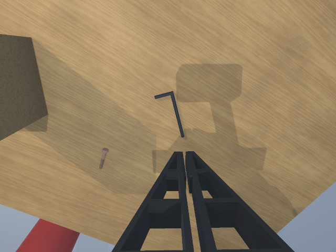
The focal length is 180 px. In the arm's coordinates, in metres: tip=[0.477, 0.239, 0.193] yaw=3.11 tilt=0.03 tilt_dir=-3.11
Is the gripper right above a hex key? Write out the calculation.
Hex key: at (175, 108)
Going straight down, the gripper lands at: (173, 111)
Gap right in the image ≈ 0.002 m
Gap up in the image ≈ 0.005 m
Image right, in the arm's axes = (cos(yaw), sin(yaw)) = (cos(3.11), sin(3.11)) = (-1.000, 0.032)
Image up, in the arm's axes = (-sin(yaw), cos(yaw)) = (-0.032, -1.000)
Move = gap right × image right + gap up × image up = 0.002 × (-1.000, 0.032) + 0.005 × (-0.032, -1.000) = (-0.002, -0.005) m
New position = tip + move = (0.477, 0.239) + (-0.002, -0.005) = (0.475, 0.234) m
Length of the move = √((-0.002)² + (-0.005)²) = 0.005 m
Lined up (within 0.02 m)? 0.005 < 0.02, so yes
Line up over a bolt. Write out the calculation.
Bolt: at (104, 152)
Going straight down, the gripper lands at: (173, 111)
Gap right in the image ≈ -0.092 m
Gap up in the image ≈ -0.052 m
Image right, in the arm's axes = (cos(yaw), sin(yaw)) = (cos(3.11), sin(3.11)) = (-1.000, 0.032)
Image up, in the arm's axes = (-sin(yaw), cos(yaw)) = (-0.032, -1.000)
Move = gap right × image right + gap up × image up = -0.092 × (-1.000, 0.032) + (-0.052) × (-0.032, -1.000) = (0.094, 0.049) m
New position = tip + move = (0.477, 0.239) + (0.094, 0.049) = (0.571, 0.288) m
Length of the move = √(0.094² + 0.049²) = 0.106 m
Lined up before the move (within 0.02 m)? 0.106 ≥ 0.02, so no
